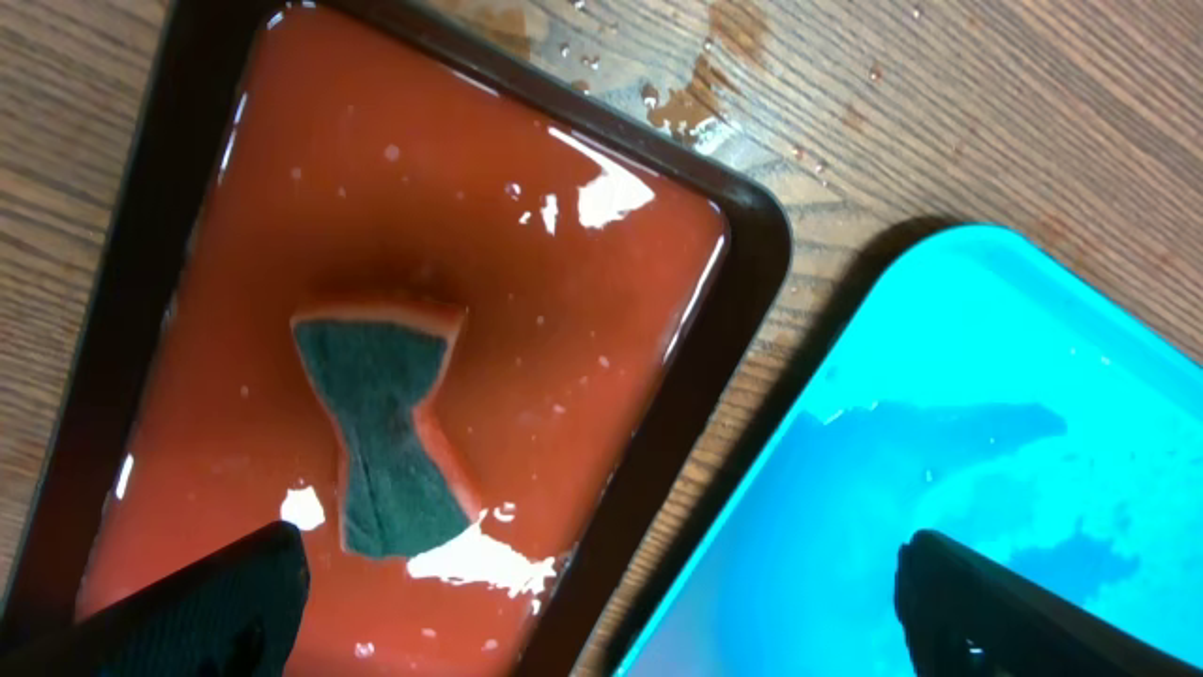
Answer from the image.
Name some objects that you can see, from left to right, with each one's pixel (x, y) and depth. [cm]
black tray: [188, 106], 16.9 cm
green sponge: [373, 378], 19.6 cm
blue tray: [982, 393], 28.2 cm

